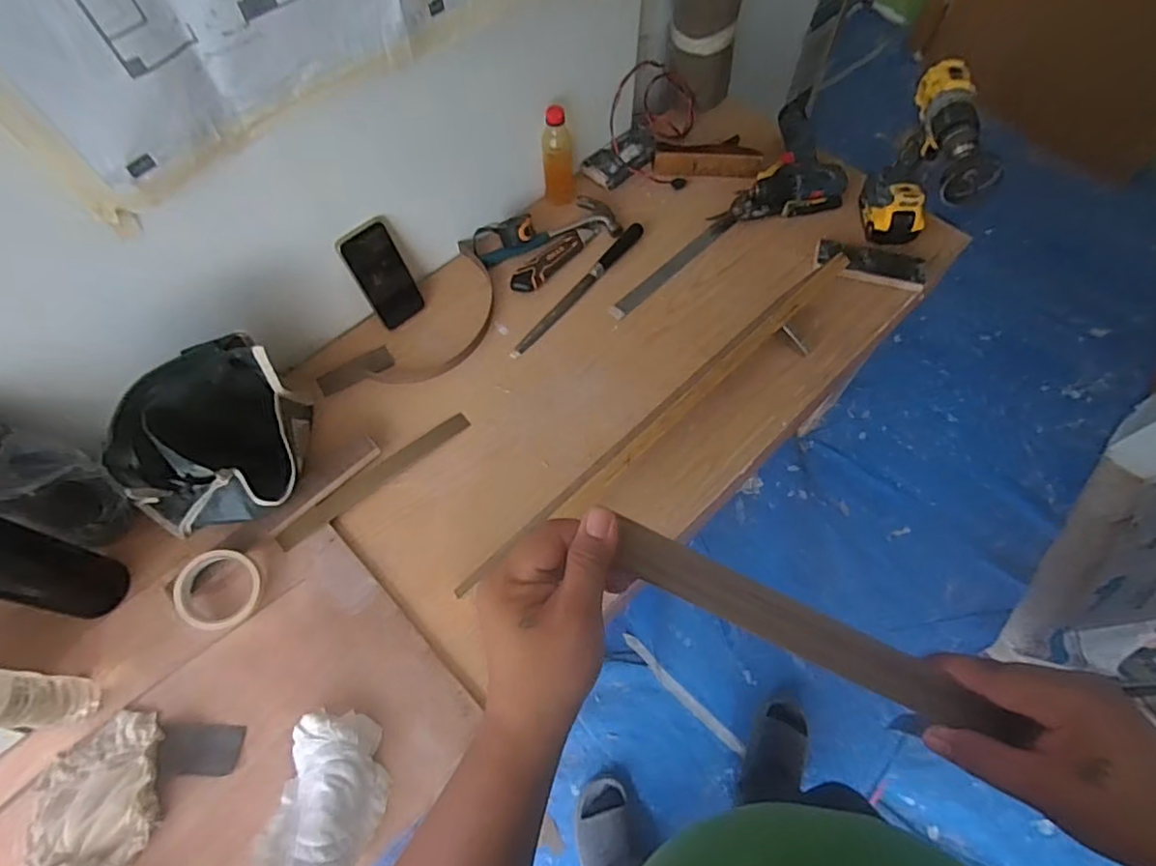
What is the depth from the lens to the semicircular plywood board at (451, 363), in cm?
97.7
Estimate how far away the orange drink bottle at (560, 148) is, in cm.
103.9
